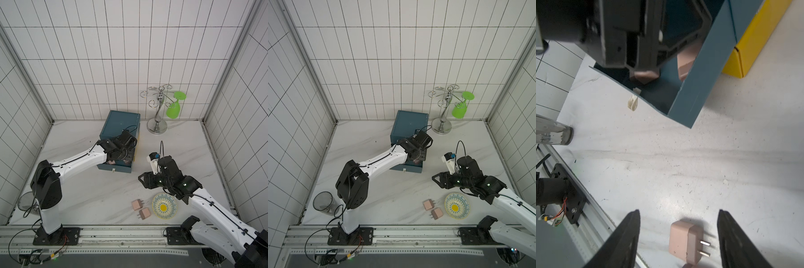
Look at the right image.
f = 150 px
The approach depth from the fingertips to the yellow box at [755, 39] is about 190 millimeters.
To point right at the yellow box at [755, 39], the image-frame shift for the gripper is up.
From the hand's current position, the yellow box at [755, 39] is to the right.
